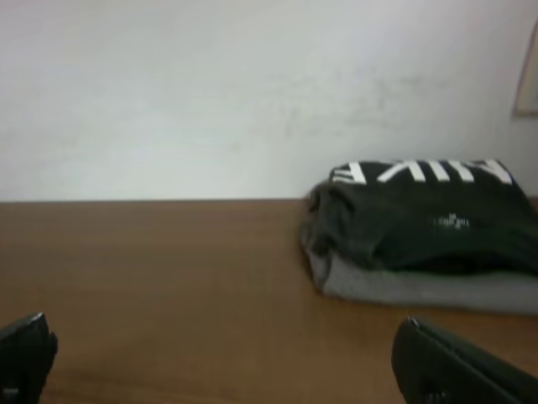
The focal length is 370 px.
Along the direction of approach, how far does the grey garment seen at (513, 293) lie ahead of the tips in centimeters? Format: JSON Answer: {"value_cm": 22.2}
How far left/right must the TCP travel to sit in line with the cloth seen at (434, 216) in centimeters? Format: JSON Count left as positive. Answer: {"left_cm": -24.0}
Tell me whether the grey garment seen at (513, 293) is left or right of the end effector. Format: JSON Answer: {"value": "right"}
Give me the depth of the cloth seen at (434, 216). (in centimeters) Format: JSON Answer: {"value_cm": 41.8}
